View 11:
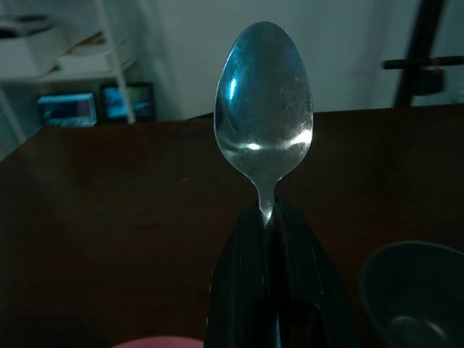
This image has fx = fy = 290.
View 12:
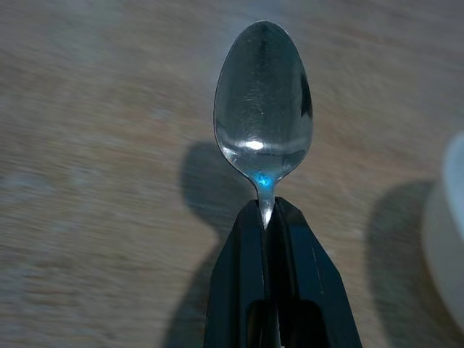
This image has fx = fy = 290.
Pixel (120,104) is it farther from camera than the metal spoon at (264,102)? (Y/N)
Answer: Y
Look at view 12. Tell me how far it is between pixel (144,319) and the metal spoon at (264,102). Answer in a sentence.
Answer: From pixel (144,319) to the metal spoon at (264,102) it is 94 millimetres.
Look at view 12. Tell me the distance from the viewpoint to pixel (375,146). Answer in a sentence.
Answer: The distance between the lens and pixel (375,146) is 200 millimetres.
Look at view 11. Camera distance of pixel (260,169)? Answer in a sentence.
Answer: From the lens, pixel (260,169) is about 114 millimetres away.
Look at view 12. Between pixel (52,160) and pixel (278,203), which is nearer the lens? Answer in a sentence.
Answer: Of pixel (52,160) and pixel (278,203), the one nearer the lens is pixel (278,203).
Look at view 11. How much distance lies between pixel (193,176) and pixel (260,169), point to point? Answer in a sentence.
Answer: Pixel (193,176) and pixel (260,169) are 303 millimetres apart.
